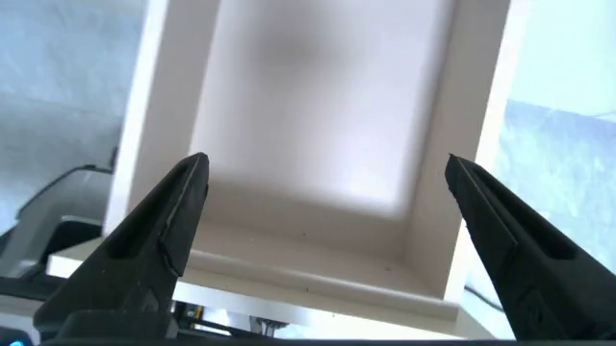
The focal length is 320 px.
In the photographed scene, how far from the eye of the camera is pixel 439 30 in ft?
1.386

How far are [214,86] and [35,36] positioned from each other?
70.6cm

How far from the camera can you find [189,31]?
0.373m

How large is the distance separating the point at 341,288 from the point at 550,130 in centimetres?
84.7

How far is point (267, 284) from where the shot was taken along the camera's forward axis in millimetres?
298

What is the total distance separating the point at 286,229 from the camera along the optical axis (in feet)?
1.448

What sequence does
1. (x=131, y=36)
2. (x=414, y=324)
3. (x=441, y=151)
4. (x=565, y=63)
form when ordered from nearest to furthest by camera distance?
(x=414, y=324), (x=441, y=151), (x=565, y=63), (x=131, y=36)

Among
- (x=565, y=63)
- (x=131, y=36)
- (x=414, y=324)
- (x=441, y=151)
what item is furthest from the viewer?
(x=131, y=36)

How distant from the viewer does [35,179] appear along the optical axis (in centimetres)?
79.3

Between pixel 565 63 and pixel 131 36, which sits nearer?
pixel 565 63

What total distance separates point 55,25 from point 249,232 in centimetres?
80.7

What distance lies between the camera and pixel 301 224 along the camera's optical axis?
441mm

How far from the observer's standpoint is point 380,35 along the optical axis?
430mm

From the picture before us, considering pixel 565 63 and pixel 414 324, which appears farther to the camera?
pixel 565 63

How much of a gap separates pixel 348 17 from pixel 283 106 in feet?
0.494

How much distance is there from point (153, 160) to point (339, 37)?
287mm

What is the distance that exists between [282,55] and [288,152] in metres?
0.134

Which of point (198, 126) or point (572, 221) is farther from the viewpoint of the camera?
point (572, 221)

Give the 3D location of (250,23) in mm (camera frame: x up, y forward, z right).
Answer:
(203, 426, -76)

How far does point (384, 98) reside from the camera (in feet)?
1.426

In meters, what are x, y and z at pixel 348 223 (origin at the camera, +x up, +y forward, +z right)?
(-0.072, 0.442, 0.059)

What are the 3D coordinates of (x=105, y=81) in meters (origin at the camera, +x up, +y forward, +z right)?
(0.233, 0.795, -0.514)

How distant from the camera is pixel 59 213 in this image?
0.558 metres
